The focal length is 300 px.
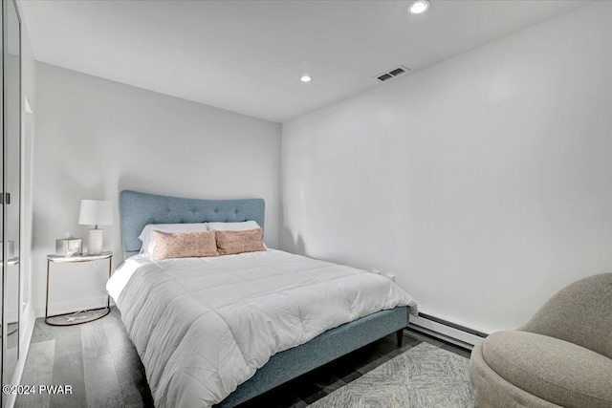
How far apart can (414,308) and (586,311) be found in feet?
3.69

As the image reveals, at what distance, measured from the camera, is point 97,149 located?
3.21 meters

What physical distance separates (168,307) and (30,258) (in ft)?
6.52

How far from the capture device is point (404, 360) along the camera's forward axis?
2.29 metres

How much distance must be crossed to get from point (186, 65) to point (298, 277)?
227 centimetres

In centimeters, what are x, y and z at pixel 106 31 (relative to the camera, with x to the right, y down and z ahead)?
(-157, -136, 235)

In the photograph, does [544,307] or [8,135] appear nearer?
[8,135]

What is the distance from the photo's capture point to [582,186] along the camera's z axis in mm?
2006

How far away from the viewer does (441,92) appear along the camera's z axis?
2.78m

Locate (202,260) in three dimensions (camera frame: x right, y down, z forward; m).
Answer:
(-1.05, 0.57, 3.01)

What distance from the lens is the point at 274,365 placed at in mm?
1703

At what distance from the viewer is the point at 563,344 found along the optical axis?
164 centimetres

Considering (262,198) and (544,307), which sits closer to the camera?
(544,307)

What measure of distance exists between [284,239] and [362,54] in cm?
293

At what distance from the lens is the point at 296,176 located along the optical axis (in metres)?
4.47

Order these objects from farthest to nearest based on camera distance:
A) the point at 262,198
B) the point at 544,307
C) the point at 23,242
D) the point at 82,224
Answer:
1. the point at 262,198
2. the point at 82,224
3. the point at 23,242
4. the point at 544,307

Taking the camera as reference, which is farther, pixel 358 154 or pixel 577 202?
pixel 358 154

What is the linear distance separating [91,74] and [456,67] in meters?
3.64

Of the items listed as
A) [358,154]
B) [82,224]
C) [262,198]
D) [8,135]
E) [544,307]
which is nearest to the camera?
[8,135]

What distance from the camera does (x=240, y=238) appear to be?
11.6 feet

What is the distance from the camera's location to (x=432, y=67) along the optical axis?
9.32ft

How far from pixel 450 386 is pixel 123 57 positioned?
3.76 metres

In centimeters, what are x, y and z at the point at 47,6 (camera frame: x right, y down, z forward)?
(-180, -138, 208)
